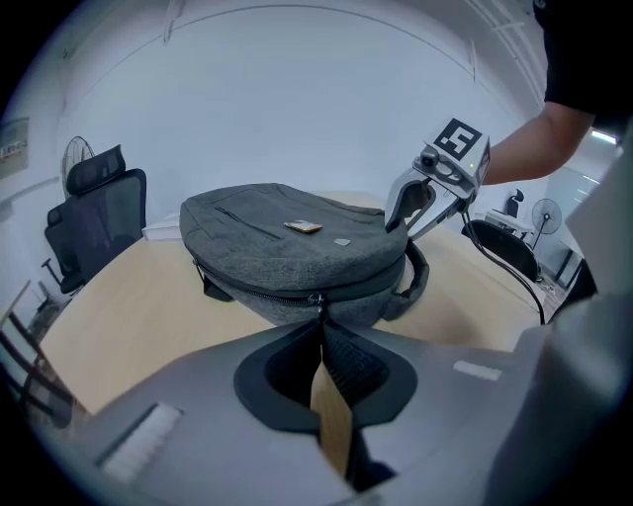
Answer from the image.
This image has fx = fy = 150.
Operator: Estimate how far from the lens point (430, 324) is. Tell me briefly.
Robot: Close to 13.0cm.
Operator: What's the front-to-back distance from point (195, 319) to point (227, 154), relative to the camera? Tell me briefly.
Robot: About 55.5cm further away.
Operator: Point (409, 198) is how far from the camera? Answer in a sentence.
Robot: I'd estimate 21.4cm.
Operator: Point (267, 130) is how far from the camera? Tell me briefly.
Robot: Maybe 66.1cm.
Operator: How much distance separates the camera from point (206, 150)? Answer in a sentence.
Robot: Point (206, 150) sits about 64.2cm away.
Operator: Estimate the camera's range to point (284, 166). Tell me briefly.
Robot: Approximately 77.5cm.
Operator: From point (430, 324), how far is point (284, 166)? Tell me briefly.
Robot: About 90.9cm, straight-line.
